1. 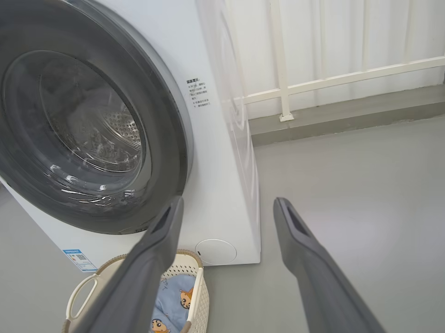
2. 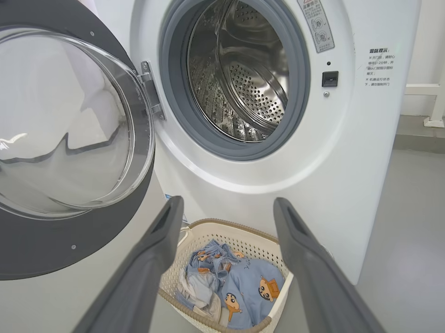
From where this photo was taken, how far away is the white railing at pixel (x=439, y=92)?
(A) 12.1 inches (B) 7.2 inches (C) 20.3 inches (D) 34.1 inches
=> (D)
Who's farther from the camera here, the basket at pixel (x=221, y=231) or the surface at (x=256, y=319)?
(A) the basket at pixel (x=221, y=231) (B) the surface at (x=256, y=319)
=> (A)
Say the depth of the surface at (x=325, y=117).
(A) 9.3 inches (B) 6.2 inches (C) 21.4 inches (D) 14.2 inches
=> (D)
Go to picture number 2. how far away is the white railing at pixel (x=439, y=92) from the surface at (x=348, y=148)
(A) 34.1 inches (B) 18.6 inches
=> (A)
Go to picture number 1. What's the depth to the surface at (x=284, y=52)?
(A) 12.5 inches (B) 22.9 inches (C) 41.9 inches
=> (C)
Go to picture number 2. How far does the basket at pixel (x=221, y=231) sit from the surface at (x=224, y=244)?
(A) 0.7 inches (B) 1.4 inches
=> (B)
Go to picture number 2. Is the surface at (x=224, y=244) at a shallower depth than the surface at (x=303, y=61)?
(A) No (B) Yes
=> (A)
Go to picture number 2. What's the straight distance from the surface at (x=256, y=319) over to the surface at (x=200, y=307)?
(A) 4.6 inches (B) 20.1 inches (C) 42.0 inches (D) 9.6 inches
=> (A)
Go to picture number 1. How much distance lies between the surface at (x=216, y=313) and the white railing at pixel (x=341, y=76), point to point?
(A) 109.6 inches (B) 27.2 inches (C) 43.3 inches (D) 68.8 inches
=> (C)
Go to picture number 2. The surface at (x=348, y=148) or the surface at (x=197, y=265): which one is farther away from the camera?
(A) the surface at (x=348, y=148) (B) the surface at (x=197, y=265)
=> (B)
